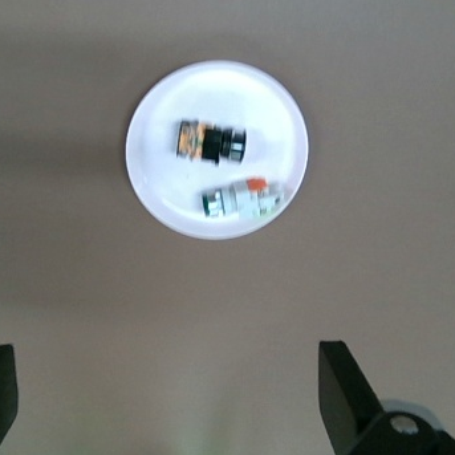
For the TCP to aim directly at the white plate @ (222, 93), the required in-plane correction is 35mm to the right and 90mm up.
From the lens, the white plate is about 512mm away.
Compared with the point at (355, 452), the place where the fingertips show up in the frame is higher.
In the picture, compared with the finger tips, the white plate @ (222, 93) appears higher.
